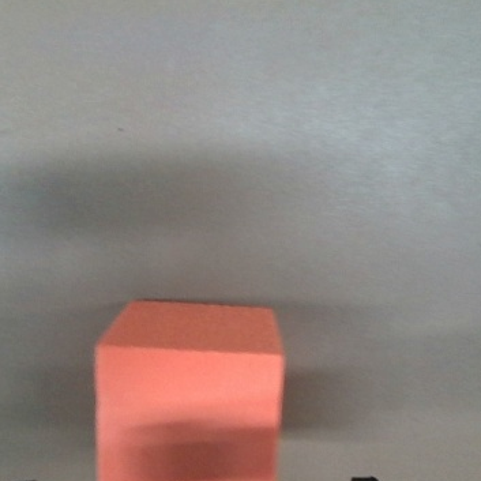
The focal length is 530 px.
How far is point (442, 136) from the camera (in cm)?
20.2
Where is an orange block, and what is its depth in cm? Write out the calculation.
Pixel: (188, 372)
Edges: (96, 406), (280, 417)
Size in the image = sqrt((280 - 96)**2 + (417 - 406)**2) = 184 px
Real size ~ 6.1 cm
Depth = focal length * real size / size in the image = 530 * 6.1 / 184 = 17.6 cm
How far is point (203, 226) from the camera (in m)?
0.21
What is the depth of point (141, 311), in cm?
20.8
